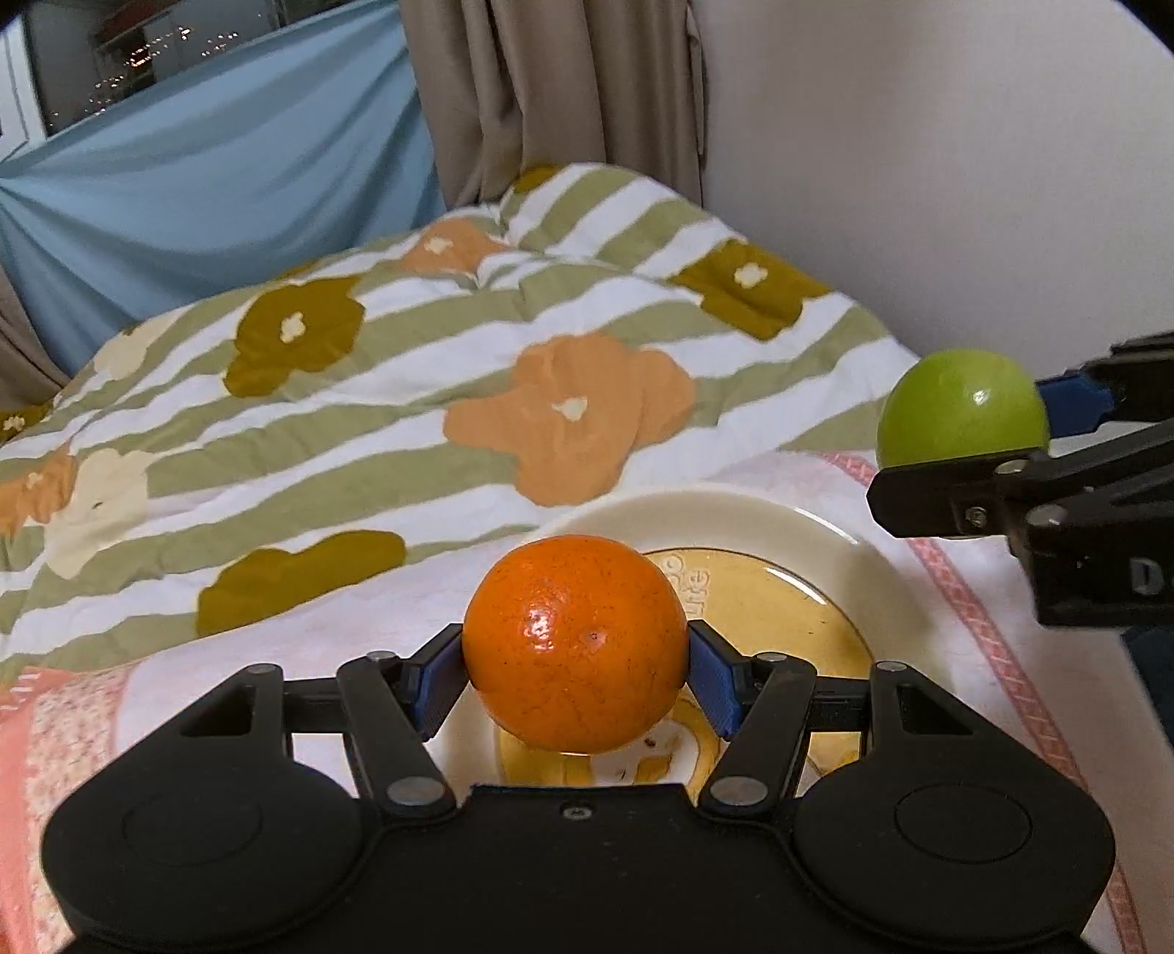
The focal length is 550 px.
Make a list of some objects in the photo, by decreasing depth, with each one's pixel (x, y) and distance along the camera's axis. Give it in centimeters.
beige curtain: [508, 88], 80.6 cm
striped floral blanket: [227, 461], 59.4 cm
yellow plate: [767, 574], 24.0 cm

